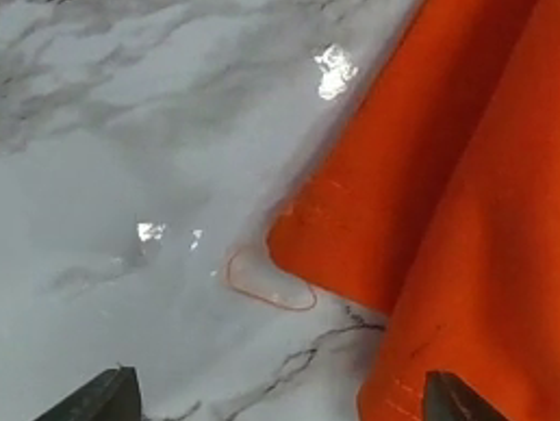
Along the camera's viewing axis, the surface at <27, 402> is 184 millimeters out.
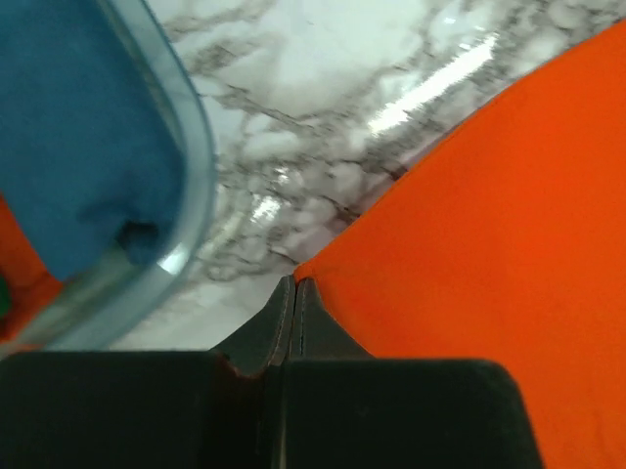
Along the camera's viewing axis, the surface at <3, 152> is 160 millimeters out.
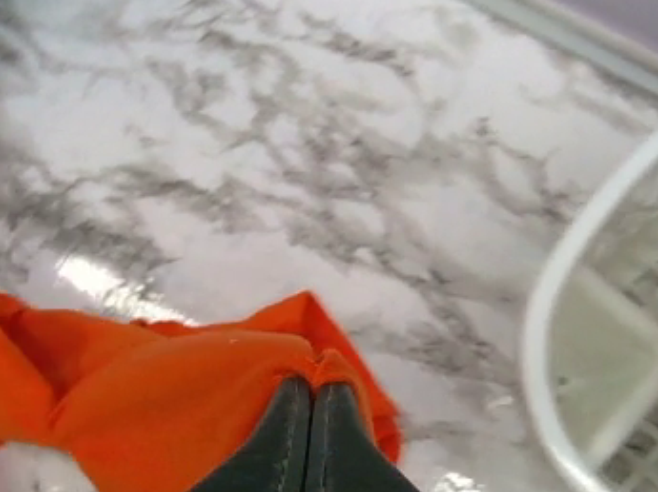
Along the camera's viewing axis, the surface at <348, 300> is 511 millimeters out.
